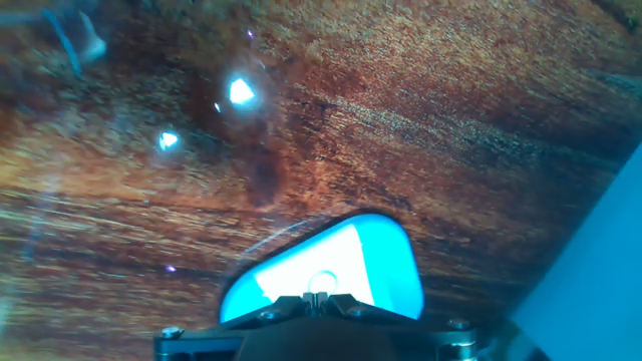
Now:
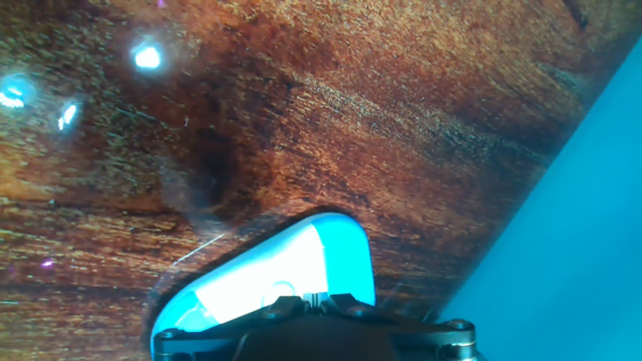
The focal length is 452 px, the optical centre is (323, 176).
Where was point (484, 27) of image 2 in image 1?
[510, 42]
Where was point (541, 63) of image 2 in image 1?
[585, 69]
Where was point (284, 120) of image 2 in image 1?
[321, 136]
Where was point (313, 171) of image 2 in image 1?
[352, 178]
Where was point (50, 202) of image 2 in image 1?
[145, 201]
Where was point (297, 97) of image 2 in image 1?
[331, 116]
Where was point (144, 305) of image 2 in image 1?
[216, 285]
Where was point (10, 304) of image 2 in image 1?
[119, 277]
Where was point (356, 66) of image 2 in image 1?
[383, 87]
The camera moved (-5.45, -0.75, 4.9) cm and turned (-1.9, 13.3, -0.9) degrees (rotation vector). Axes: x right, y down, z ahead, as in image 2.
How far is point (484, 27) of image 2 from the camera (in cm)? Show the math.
Same point in image 1: (510, 42)
Lens distortion: small
Corrected for the turn = (510, 42) rotated by (1.9, -13.3, 0.9) degrees = (399, 37)
Disparity in x = 399 − 484 = -85 px
Pixels from centre = 399 − 323 = 76 px
Depth = (focal length × move right − pixels from centre × move ahead) / disparity = (452 × (-5.45) − 76 × 4.9) / (-85) = (-2463.4 − 372.4) / (-85) = -2835.8 / (-85) = 33.4 cm
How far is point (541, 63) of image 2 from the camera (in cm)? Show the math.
Same point in image 1: (585, 69)
Lens distortion: small
Corrected for the turn = (585, 69) rotated by (1.9, -13.3, 0.9) degrees = (462, 67)
Disparity in x = 462 − 541 = -79 px
Pixels from centre = 462 − 323 = 139 px
Depth = (focal length × move right − pixels from centre × move ahead) / disparity = (452 × (-5.45) − 139 × 4.9) / (-79) = (-2463.4 − 681.1) / (-79) = -3144.5 / (-79) = 39.8 cm
